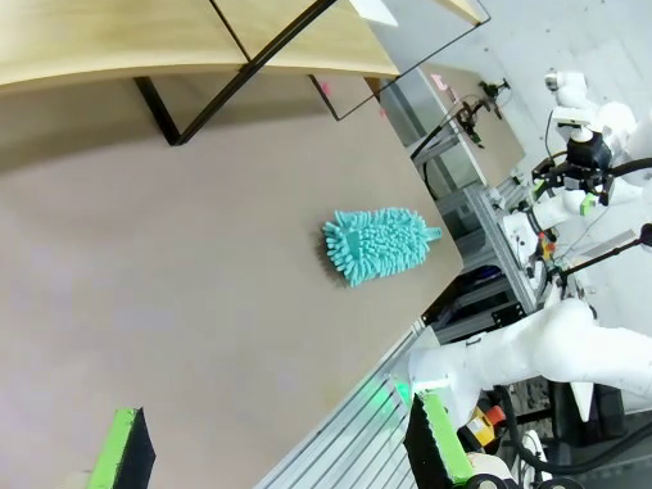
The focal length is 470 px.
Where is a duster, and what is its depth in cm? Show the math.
Position in the image: (376, 244)
Opposite edges: (373, 210), (392, 273)
Span in pixels = √((392 - 373)² + (273 - 210)²) = 66 px
Real span ≈ 10.9 cm
Distance from the camera = focal length × real span / span in pixels = 470 × 10.9 / 66 = 77.6 cm
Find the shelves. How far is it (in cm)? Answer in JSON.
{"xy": [59, 31], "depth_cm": 30.3}
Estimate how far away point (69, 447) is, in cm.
37.2
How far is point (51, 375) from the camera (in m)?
0.383
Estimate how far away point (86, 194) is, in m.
0.462
